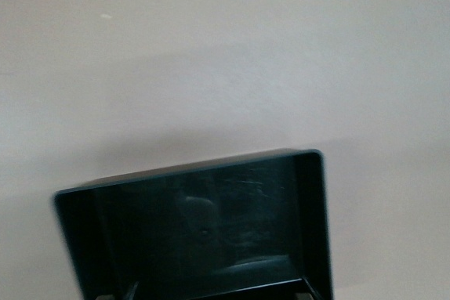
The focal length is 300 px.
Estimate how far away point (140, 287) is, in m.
0.465
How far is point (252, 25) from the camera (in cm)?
40.8
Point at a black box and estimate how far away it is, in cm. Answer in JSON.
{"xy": [317, 226], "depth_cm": 41.4}
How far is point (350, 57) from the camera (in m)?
0.425
